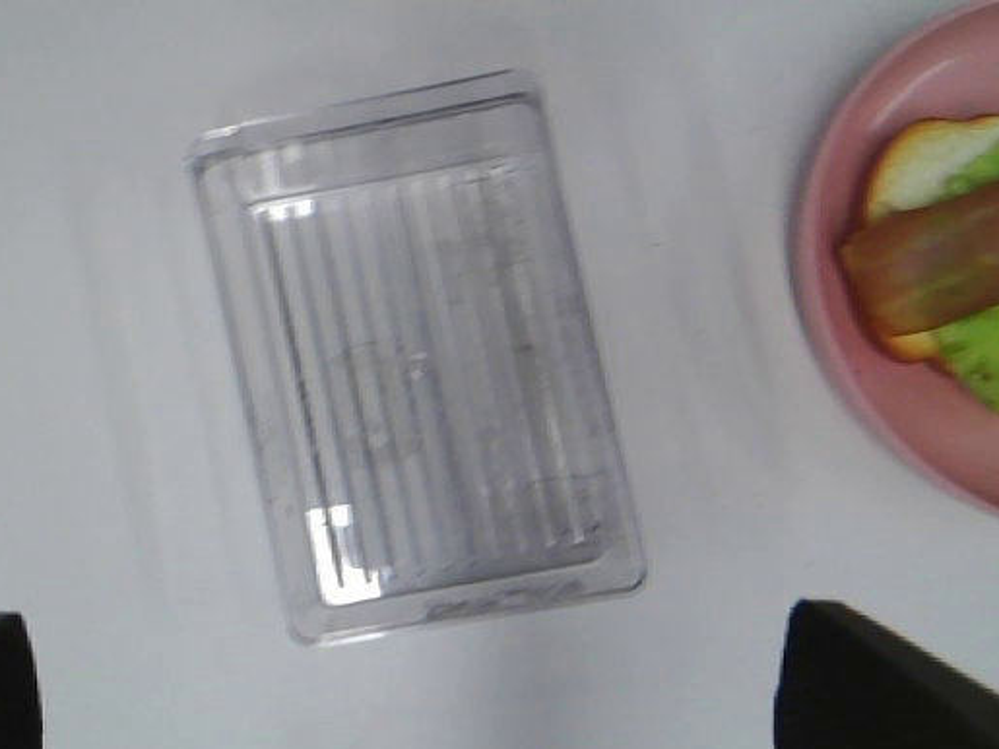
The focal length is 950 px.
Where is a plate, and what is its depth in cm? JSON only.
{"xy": [961, 68], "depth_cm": 38.0}
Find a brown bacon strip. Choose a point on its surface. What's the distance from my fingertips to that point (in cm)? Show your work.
Where the fingertips would meet: pixel (407, 674), depth: about 12.1 cm
Brown bacon strip: pixel (947, 260), depth: about 35.0 cm
Forward = object depth - fingertip depth = 35.0 - 12.1 = 22.9 cm
Right of the fingertips: about 19.6 cm
Down from the fingertips: about -9.0 cm
Total distance = sqrt(forward^2 + right^2 + down^2) = sqrt(22.9^2 + 19.6^2 + (-9.0)^2) = 31.5 cm
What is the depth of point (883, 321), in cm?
36.4
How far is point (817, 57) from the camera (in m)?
0.395
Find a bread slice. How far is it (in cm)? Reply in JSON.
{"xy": [930, 150], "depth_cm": 36.8}
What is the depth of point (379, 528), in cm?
39.4
